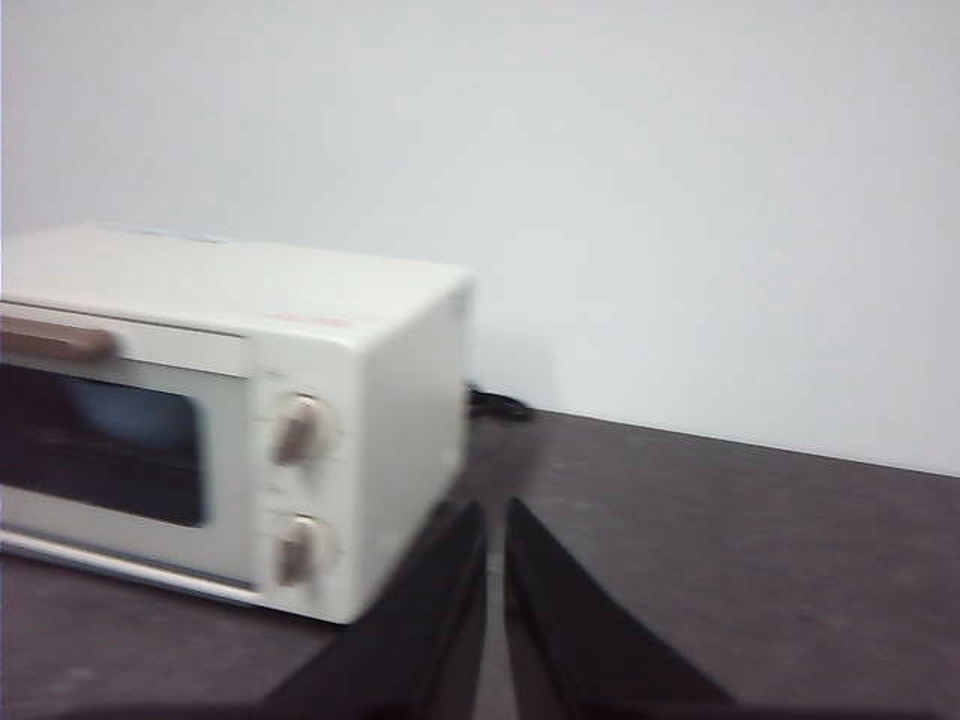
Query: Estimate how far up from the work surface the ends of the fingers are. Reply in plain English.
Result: The fingertips are 9.7 in off the work surface.
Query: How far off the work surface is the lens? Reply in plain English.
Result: The camera is 12.4 in above the work surface.
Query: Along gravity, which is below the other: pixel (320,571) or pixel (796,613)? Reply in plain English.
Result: Of pixel (320,571) and pixel (796,613), pixel (796,613) is lower.
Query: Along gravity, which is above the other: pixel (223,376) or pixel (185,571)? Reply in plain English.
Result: Of pixel (223,376) and pixel (185,571), pixel (223,376) is higher.
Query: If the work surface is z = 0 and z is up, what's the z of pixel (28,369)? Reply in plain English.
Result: Measured up from the work surface, pixel (28,369) is at 6.0 in.
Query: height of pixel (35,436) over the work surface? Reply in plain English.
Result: Pixel (35,436) is 4.2 in above the work surface.
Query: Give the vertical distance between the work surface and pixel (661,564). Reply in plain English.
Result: Pixel (661,564) is 0.0 in above the work surface.
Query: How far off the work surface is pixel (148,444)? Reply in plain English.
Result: Relative to the work surface, the height of pixel (148,444) is 4.6 in.
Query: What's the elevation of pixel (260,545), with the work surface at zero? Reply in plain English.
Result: Relative to the work surface, the height of pixel (260,545) is 2.7 in.
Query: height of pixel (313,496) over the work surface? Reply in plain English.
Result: Measured up from the work surface, pixel (313,496) is at 4.3 in.
